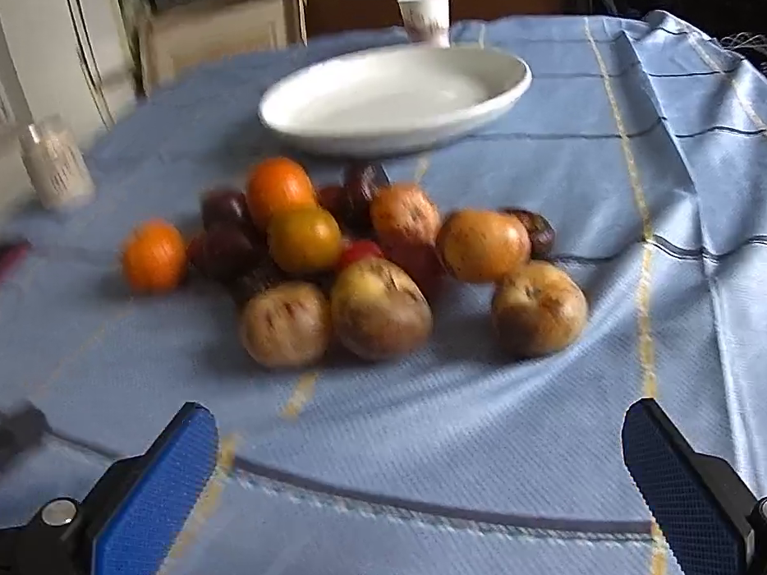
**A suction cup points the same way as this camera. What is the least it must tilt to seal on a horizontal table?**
About 51°.

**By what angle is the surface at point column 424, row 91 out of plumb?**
About 87°.

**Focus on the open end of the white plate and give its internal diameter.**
About 9.7 in.

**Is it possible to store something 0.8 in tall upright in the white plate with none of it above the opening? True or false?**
True.

